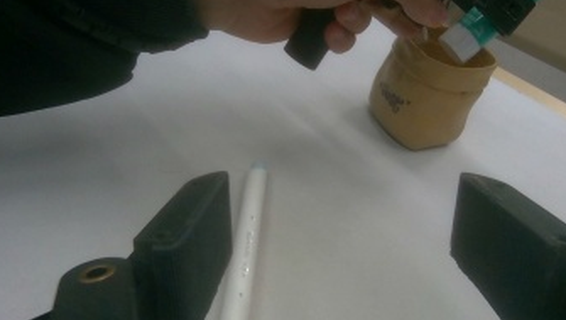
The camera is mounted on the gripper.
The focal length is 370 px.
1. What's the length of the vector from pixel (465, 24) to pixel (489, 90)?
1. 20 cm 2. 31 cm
1. 20 cm
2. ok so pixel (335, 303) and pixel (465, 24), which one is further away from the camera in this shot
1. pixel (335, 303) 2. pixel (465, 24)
2. pixel (465, 24)
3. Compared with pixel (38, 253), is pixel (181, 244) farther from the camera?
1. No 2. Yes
1. No
